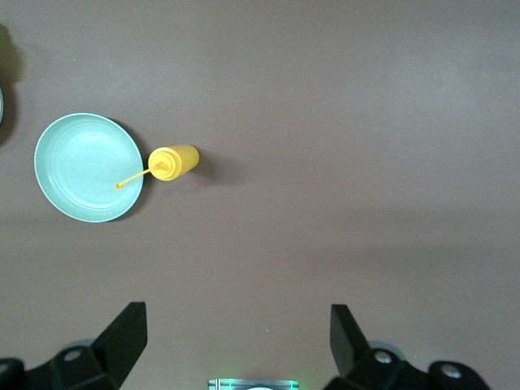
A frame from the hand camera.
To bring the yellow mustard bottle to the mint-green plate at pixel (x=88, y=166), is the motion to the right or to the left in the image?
left
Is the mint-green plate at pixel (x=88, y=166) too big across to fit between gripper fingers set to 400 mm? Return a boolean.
false
